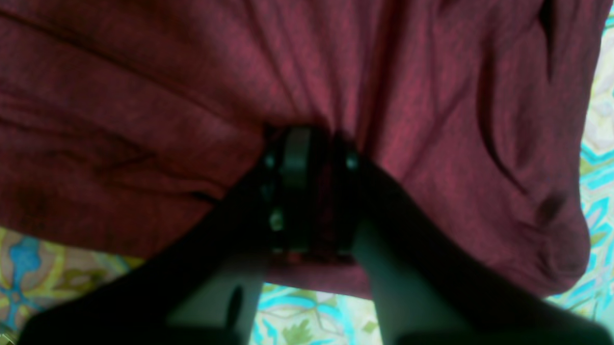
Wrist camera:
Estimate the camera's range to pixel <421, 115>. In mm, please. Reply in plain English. Pixel <421, 115> lies at roughly 110 millimetres from the camera.
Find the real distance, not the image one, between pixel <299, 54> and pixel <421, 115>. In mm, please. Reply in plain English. The direct distance between pixel <299, 54> and pixel <421, 115> works out to 52 millimetres.
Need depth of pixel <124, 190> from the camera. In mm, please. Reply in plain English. The z-distance from the camera to pixel <124, 190> is 108 millimetres.
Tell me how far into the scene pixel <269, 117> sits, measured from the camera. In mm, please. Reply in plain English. Pixel <269, 117> is at a depth of 105 millimetres.
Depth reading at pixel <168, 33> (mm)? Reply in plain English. Pixel <168, 33> has a depth from the camera of 97 millimetres.
